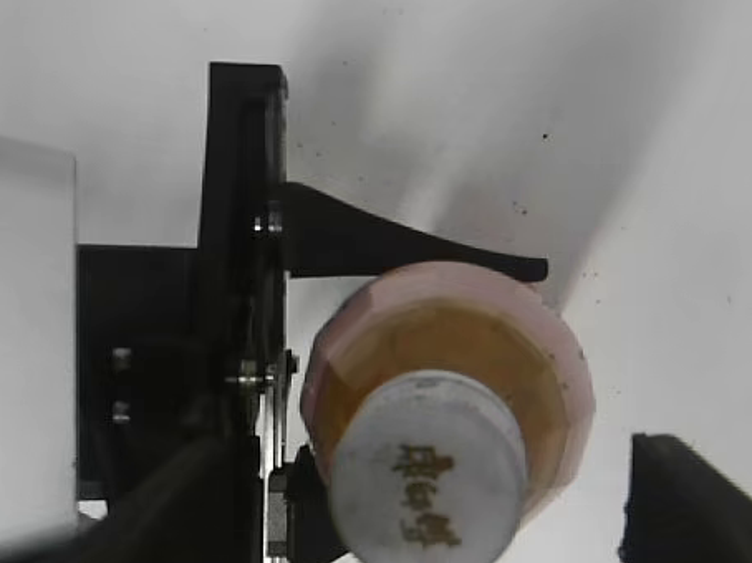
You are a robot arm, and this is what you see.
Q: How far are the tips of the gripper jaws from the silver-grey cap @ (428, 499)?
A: approx 1.3 centimeters
